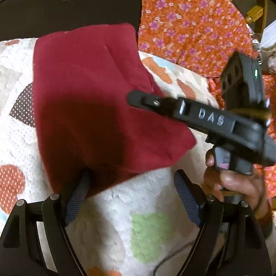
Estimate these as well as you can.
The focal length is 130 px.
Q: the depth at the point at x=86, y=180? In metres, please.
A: 0.100 m from the camera.
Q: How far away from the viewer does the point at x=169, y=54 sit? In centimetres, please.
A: I'd say 39.2 cm.
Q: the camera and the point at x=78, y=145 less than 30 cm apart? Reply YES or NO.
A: YES
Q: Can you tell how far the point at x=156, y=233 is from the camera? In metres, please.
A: Looks like 0.160 m.
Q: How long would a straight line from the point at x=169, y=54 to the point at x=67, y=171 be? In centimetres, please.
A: Roughly 47.0 cm in a straight line.
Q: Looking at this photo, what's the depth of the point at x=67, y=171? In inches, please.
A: That's 4.8 in.
